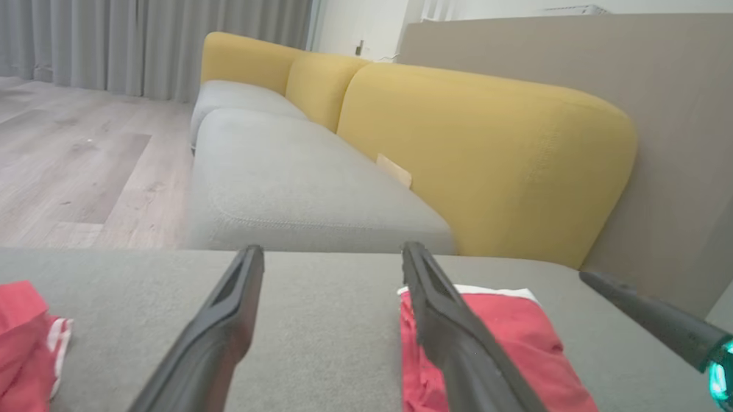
### How far back from the lens is the yellow backrest located at <485, 157> in centimetres? Number only.
84.8

### Which has the larger depth value, the spot at pixel <224, 85> or the spot at pixel <83, 288>?
spot at pixel <224, 85>

### From where this photo was taken, how far away is the spot at pixel <179, 302> in centimetres? Number only.
31.0

### Let me know the depth of the spot at pixel <623, 57>. [centimetres] Number only.
91.9

### Which of the spot at pixel <349, 332> and the spot at pixel <372, 39> is at the greater distance from the camera?
spot at pixel <372, 39>

### Find out if the spot at pixel <434, 37> is farther than 80cm from the camera
Return a boolean.
true

### what is distance between the yellow backrest located at <485, 157> and the spot at pixel <224, 85>
[centimetres] Number only.
192.7

